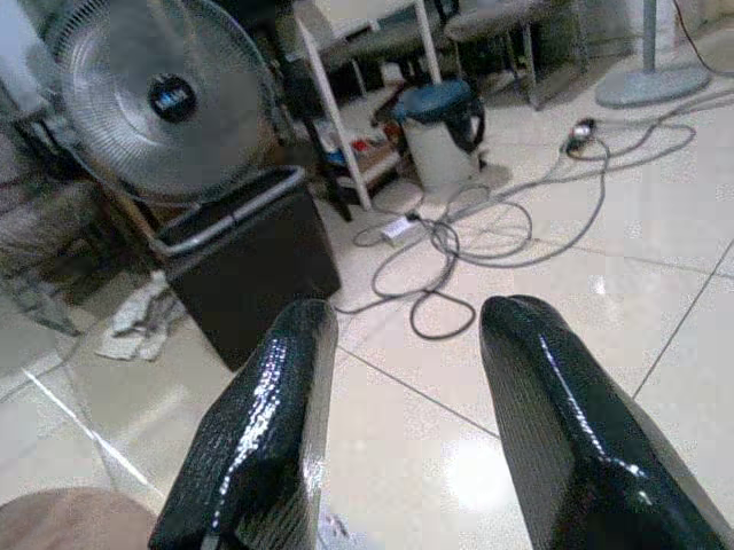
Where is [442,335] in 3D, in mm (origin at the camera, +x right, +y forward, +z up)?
(155, 1006, -130)

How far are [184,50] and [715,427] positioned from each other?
3.829ft

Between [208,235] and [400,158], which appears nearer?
[208,235]

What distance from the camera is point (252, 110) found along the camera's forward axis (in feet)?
3.492

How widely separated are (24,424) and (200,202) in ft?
2.543

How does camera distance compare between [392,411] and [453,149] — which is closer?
[392,411]

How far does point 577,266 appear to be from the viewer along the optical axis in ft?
3.411

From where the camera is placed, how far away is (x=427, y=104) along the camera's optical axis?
135.0cm

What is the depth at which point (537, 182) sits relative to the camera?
136.9cm

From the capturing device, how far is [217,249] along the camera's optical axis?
39.71 inches

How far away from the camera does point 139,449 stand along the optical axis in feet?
3.335

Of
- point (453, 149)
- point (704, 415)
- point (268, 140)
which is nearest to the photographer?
point (704, 415)

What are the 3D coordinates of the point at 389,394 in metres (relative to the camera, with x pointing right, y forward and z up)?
(0.038, 0.926, -0.238)

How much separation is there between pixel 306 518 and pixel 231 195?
1156mm

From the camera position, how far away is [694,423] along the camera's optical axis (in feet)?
2.323

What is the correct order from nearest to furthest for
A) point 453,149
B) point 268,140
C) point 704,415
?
point 704,415, point 268,140, point 453,149

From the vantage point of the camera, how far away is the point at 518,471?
0.270 ft

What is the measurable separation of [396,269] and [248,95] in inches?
21.90

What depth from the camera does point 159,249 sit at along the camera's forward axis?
104.2 centimetres

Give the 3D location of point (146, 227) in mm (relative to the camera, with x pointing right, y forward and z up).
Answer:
(-666, 1387, 141)

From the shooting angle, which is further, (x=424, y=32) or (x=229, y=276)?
(x=424, y=32)

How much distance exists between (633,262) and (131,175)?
1080 millimetres

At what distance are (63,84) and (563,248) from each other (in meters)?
1.110
